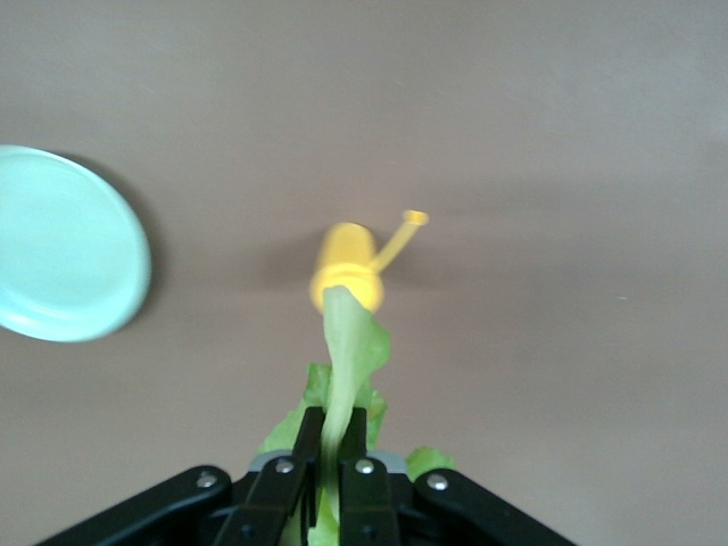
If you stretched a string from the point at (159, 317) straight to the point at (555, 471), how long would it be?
My estimate is 53.8 cm.
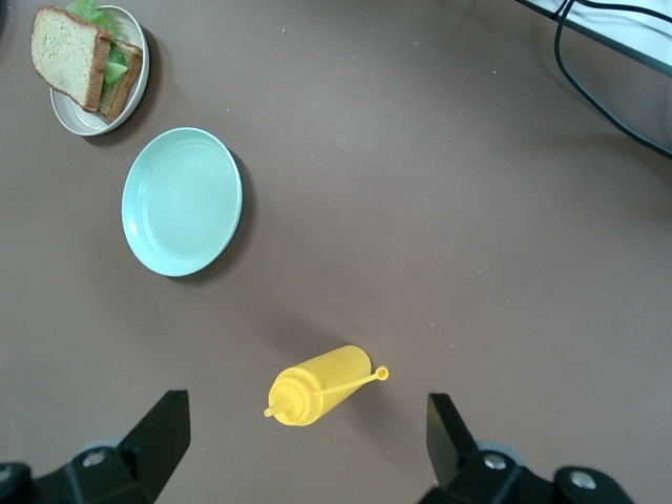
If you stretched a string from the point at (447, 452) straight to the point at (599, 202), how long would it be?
My estimate is 35.6 cm.
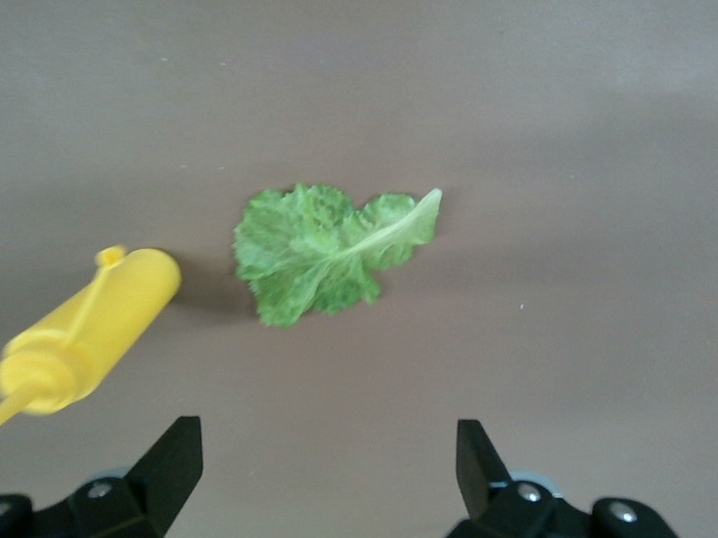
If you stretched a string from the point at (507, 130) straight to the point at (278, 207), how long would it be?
My estimate is 18.4 cm.
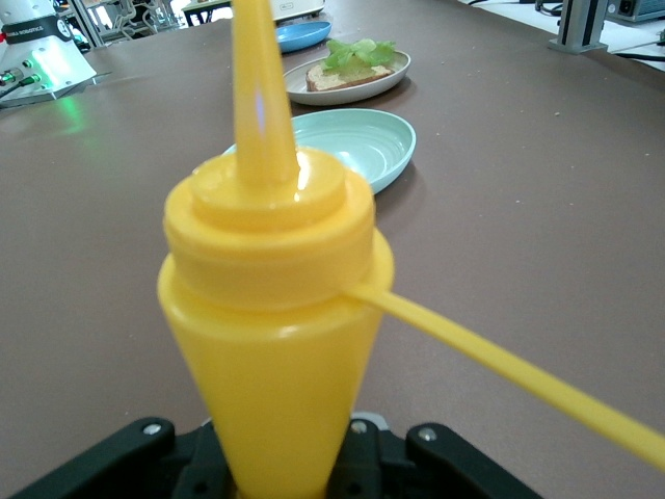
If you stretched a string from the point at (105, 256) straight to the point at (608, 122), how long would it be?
My estimate is 48.9 cm.
